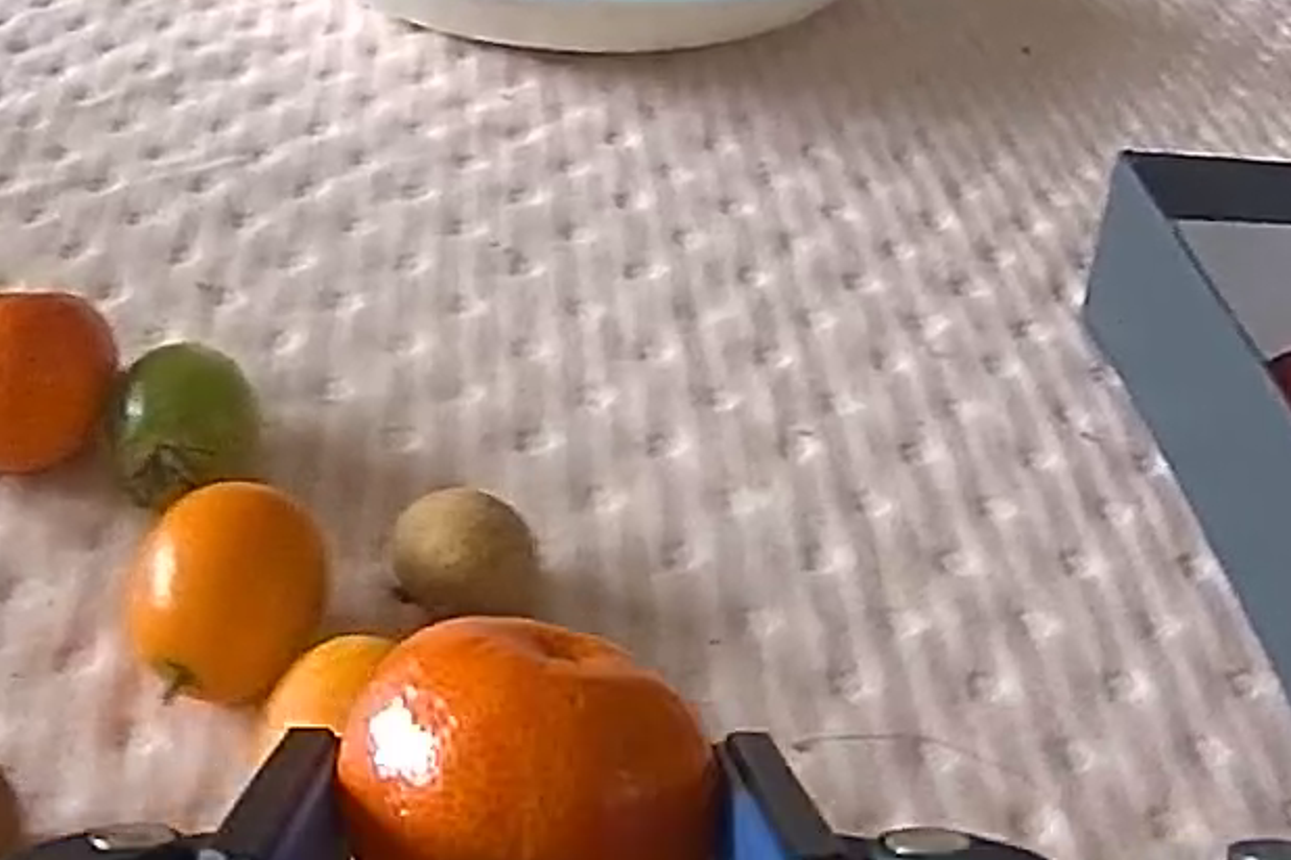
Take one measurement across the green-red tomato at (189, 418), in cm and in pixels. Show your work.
True span ≈ 2.7 cm
Edge pixels: (109, 444), (255, 398)
Apparent span = √((255 − 109)² + (444 − 398)²) = 153 px
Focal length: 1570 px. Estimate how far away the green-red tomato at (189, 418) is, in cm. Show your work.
Depth = focal length × true span / apparent span = 1570 × 2.7 / 153 = 27.7 cm
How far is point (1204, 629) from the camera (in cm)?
26.2
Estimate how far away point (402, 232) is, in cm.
34.7
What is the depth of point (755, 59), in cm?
43.3
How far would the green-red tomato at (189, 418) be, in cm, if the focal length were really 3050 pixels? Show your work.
Depth = focal length × true span / apparent span = 3050 × 2.7 / 153 = 53.8 cm
